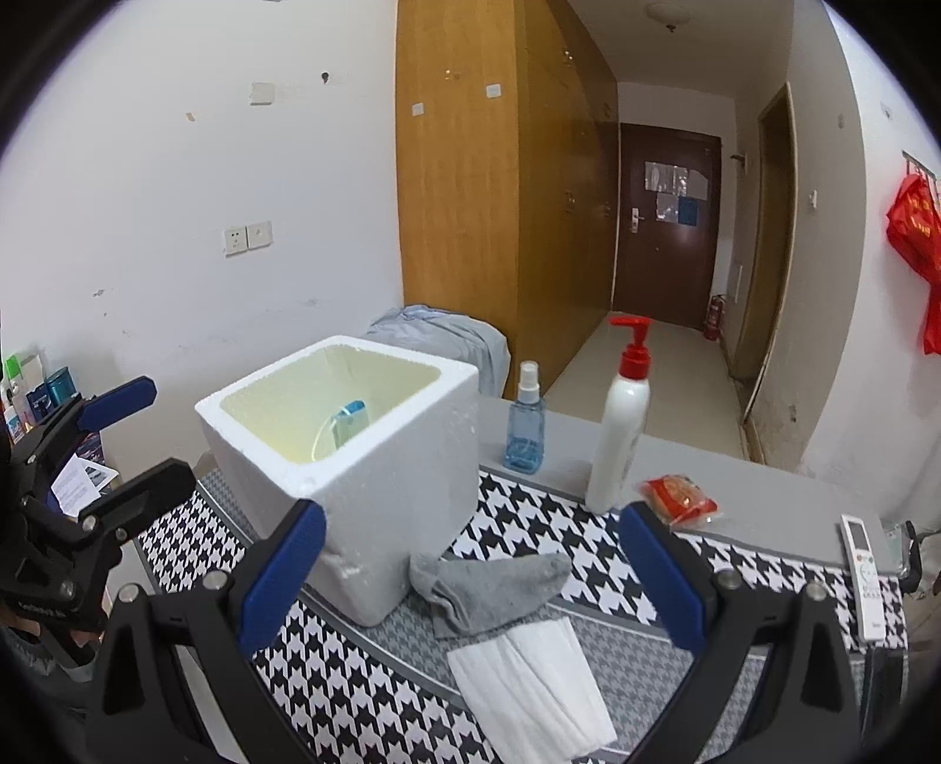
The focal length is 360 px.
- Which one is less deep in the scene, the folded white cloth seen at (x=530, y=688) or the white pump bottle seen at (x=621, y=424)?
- the folded white cloth
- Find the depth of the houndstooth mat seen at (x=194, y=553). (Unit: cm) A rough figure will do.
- roughly 28 centimeters
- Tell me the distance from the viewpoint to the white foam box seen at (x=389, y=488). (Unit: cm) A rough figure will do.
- roughly 21 centimeters
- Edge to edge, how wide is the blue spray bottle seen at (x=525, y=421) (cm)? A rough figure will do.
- roughly 4 centimeters
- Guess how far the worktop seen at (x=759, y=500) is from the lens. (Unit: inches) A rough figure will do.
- roughly 13 inches
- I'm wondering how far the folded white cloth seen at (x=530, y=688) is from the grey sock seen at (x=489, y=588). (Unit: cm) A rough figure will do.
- roughly 9 centimeters
